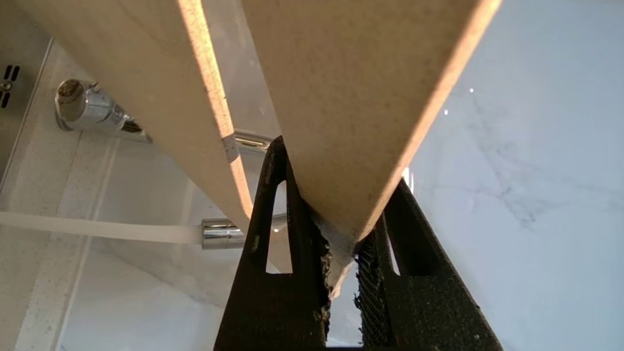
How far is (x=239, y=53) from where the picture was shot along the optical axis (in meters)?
0.563

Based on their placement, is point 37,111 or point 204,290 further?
point 204,290

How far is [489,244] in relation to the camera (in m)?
0.535

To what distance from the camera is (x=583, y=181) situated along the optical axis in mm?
553

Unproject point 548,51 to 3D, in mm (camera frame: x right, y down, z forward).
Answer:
(320, -169, 585)

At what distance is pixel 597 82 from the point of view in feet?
1.896

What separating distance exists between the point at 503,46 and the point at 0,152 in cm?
63.2

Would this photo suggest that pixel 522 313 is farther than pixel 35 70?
Yes

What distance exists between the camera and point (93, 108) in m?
0.439

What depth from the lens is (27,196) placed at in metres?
0.450

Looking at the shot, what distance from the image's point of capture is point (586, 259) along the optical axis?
1.756ft

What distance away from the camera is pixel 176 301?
512mm

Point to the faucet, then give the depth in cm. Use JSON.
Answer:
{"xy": [220, 233], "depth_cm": 33.0}

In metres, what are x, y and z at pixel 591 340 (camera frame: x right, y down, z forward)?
(0.325, 0.192, 0.519)

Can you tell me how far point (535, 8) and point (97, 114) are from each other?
23.17 inches

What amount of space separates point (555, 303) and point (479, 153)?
0.199 metres

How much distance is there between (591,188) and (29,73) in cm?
68.6
